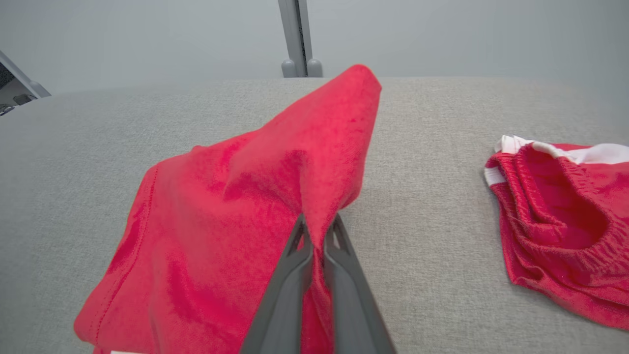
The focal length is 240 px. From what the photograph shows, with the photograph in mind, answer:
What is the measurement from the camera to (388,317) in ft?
0.531

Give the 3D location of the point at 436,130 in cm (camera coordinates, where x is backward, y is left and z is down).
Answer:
(-25.7, -13.0, -7.0)

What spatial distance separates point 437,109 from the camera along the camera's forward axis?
0.280 m

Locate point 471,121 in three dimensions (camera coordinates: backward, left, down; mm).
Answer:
(-263, -172, -82)

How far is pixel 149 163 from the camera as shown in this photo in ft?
0.871

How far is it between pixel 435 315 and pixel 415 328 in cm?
1.6

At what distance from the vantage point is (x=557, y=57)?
539mm

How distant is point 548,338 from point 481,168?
0.462 feet

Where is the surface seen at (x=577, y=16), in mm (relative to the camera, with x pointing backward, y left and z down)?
(-469, -557, -379)

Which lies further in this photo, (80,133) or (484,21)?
(484,21)

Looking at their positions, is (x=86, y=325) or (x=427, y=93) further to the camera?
(x=427, y=93)

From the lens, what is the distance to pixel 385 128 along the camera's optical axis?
26.5 centimetres

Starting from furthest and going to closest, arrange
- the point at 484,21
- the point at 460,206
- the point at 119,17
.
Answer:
the point at 119,17 → the point at 484,21 → the point at 460,206

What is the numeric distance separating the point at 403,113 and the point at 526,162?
0.435 ft

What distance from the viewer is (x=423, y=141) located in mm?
249

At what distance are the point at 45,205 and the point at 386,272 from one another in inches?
13.88

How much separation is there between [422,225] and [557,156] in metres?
0.105

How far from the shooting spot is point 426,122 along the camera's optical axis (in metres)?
0.267

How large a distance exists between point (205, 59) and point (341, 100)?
0.757 meters

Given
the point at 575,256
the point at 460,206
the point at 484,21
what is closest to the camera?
the point at 575,256

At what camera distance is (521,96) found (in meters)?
0.286

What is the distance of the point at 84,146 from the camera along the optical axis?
1.005 feet

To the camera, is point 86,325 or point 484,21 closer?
point 86,325
